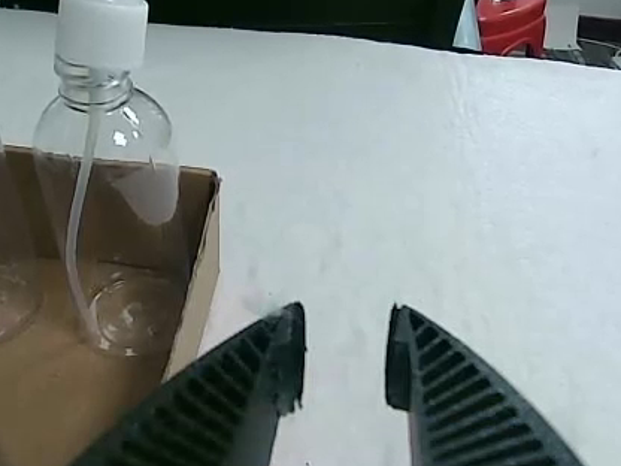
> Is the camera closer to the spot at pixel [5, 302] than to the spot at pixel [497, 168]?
yes
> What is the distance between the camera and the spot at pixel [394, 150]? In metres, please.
0.448 m
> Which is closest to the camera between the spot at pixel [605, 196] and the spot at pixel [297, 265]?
the spot at pixel [297, 265]
